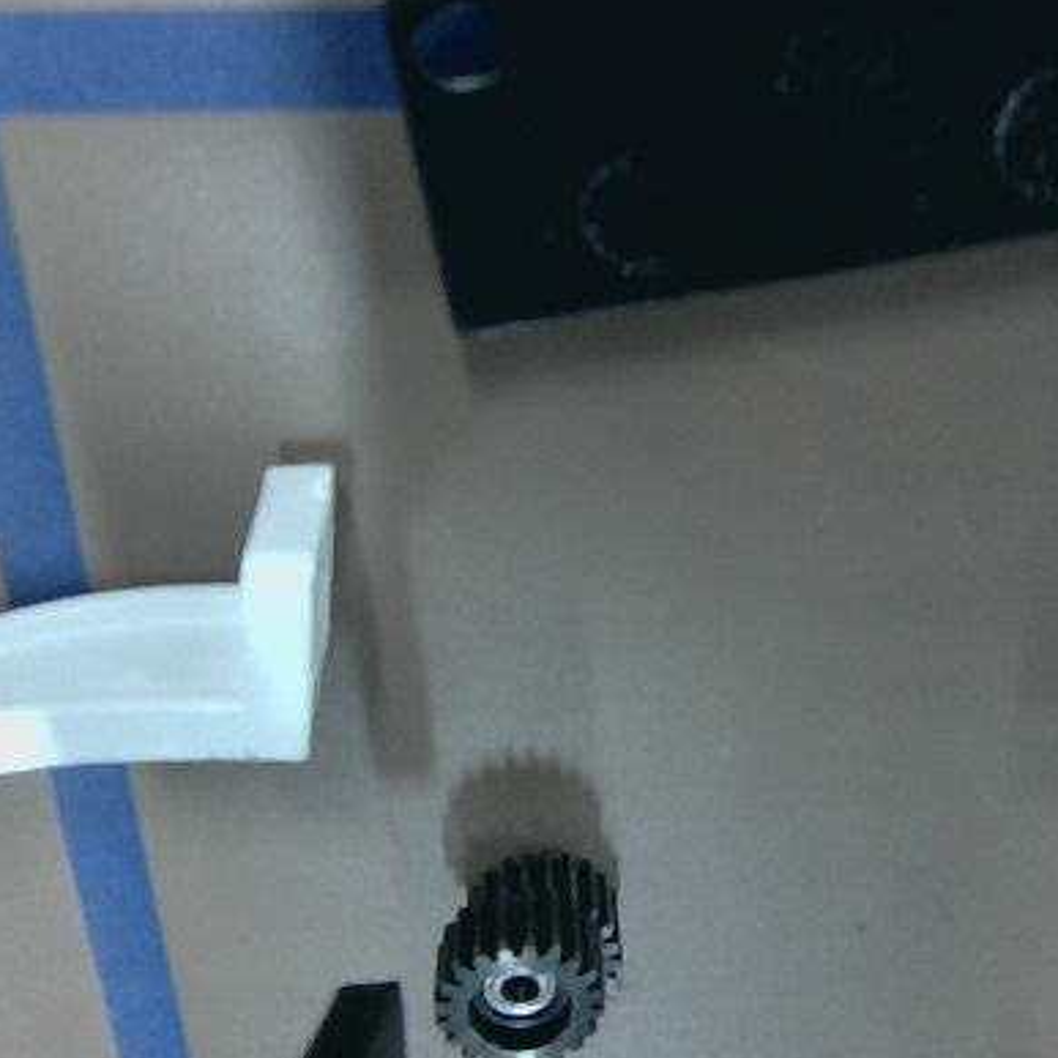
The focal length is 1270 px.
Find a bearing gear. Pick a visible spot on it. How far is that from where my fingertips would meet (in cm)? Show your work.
Where the fingertips would meet: at (753, 1014), depth ≈ 16.0 cm
Bearing gear: at (529, 958), depth ≈ 16.6 cm
Forward = object depth - fingertip depth = 16.6 - 16.0 = 0.6 cm
Right of the fingertips ≈ -2.9 cm
Down from the fingertips ≈ -0.5 cm
Total distance = √(forward² + right² + down²) = √(0.6² + (-2.9)² + (-0.5)²) = 3.0 cm
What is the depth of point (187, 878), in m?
0.174
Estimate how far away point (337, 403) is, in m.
0.149
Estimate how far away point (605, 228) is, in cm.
13.4
